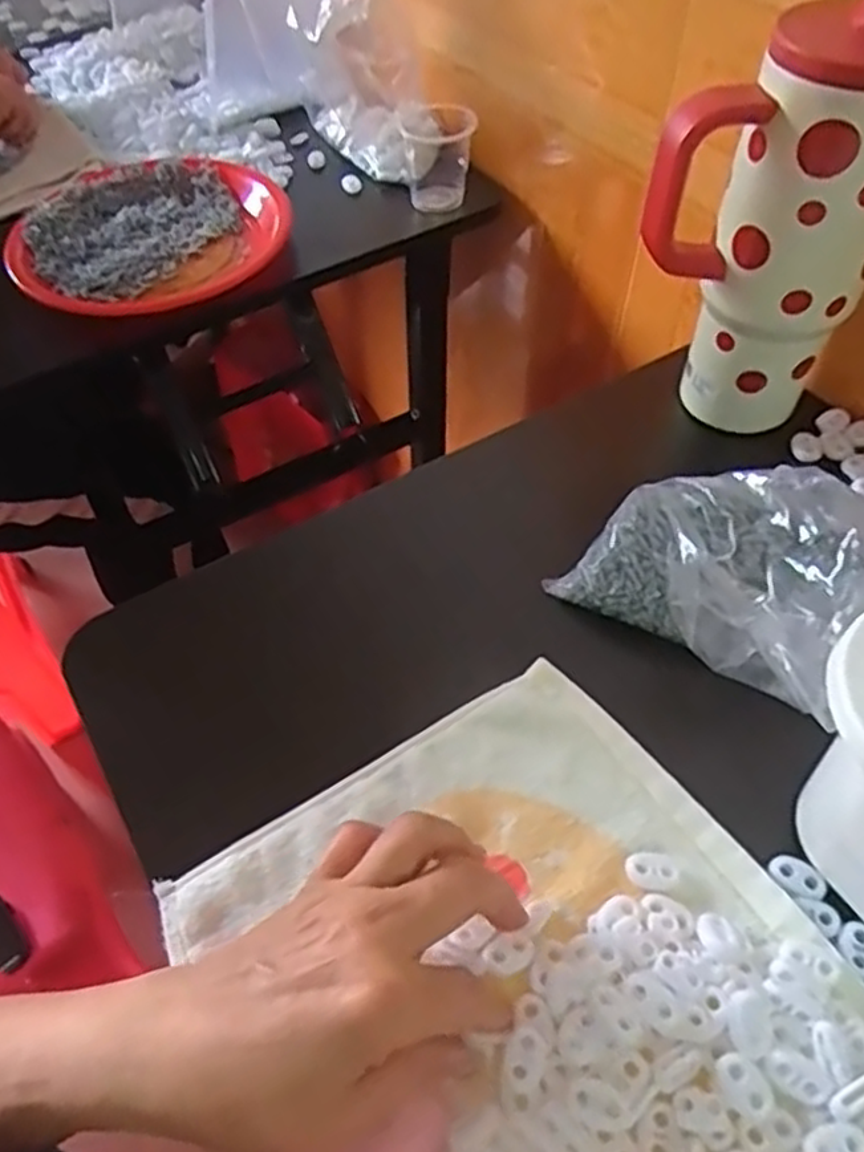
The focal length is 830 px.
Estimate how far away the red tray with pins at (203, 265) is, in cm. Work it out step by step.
Edge pixels: (2, 253), (293, 216)
True size ≈ 24.7 cm
Size in pixels = sqrt((293 - 2)^2 + (253 - 216)^2) = 293 px
Distance from the camera = focal length * true size / size in pixels = 830 * 24.7 / 293 = 70.0 cm
